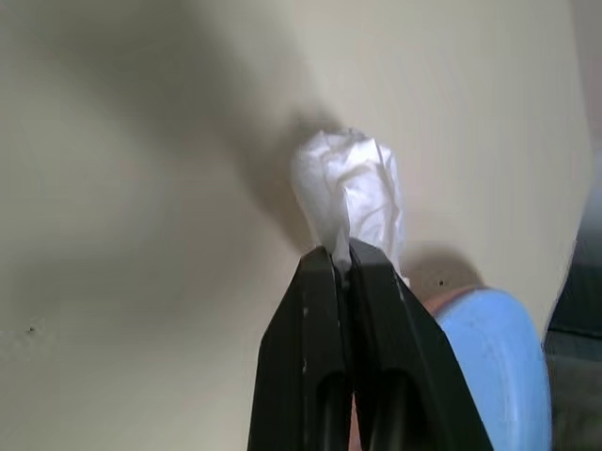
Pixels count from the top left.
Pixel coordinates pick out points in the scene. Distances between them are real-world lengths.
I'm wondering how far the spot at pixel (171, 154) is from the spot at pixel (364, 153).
6.3 cm
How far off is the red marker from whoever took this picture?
The camera can't see the red marker from here.
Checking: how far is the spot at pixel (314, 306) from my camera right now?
6.9 cm
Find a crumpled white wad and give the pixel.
(351, 193)
